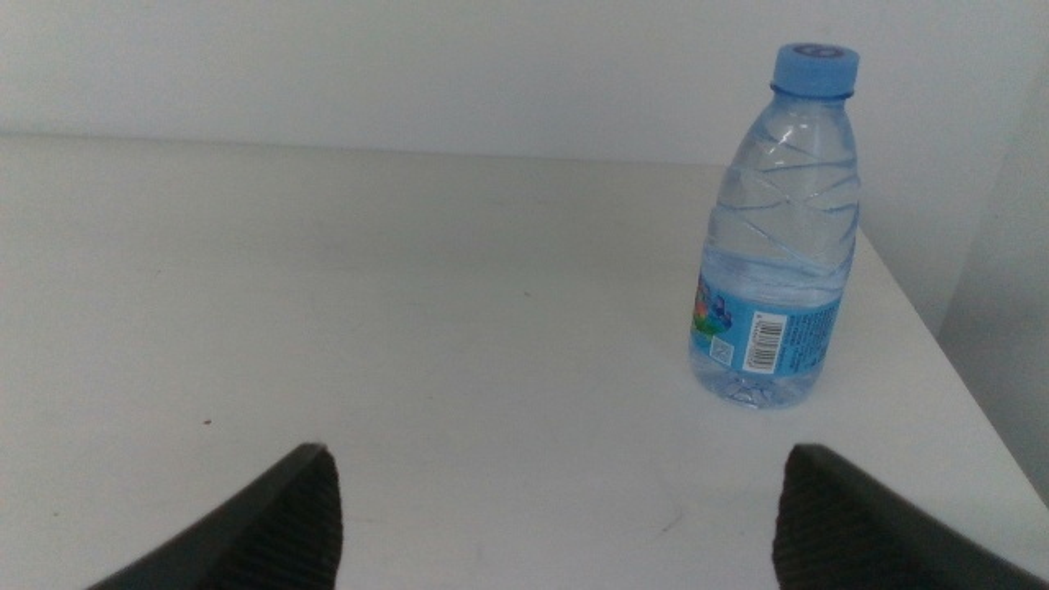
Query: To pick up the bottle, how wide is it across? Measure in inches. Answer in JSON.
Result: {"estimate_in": 2.3}
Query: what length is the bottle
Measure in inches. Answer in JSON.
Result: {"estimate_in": 6.5}
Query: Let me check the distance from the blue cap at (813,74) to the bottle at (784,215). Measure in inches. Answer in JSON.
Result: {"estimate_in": 2.3}
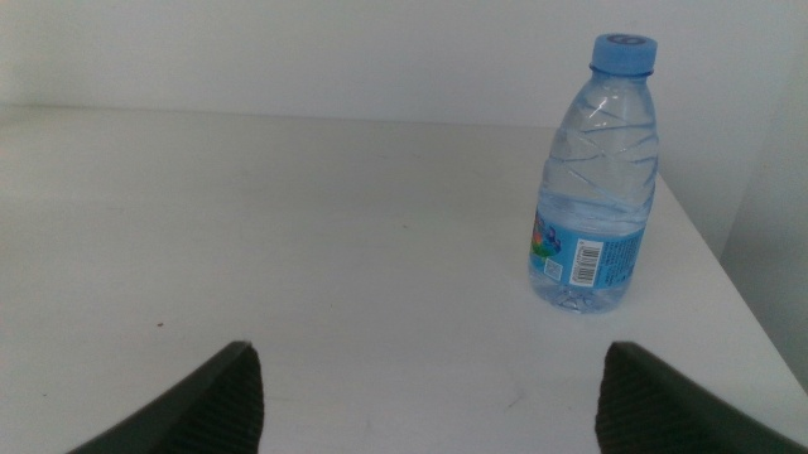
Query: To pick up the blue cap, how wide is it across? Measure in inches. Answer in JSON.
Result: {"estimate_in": 1.2}
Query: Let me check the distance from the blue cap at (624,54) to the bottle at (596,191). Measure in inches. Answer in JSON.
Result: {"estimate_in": 2.9}
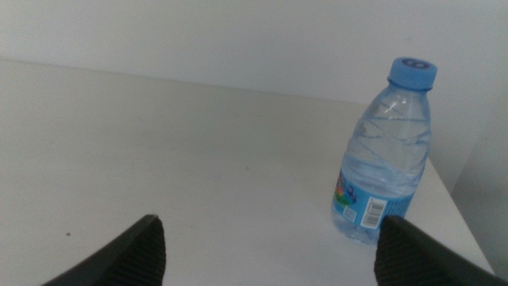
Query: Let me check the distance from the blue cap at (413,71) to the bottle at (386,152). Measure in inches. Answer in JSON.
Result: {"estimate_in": 2.5}
